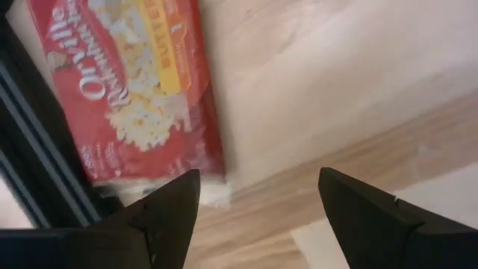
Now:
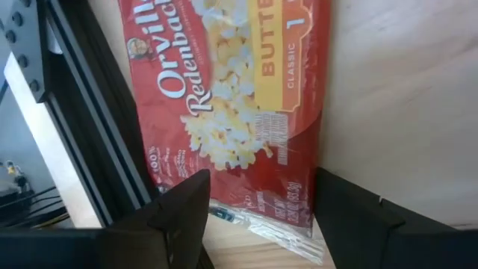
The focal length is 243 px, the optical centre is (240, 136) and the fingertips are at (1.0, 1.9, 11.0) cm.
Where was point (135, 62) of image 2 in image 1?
[57, 73]
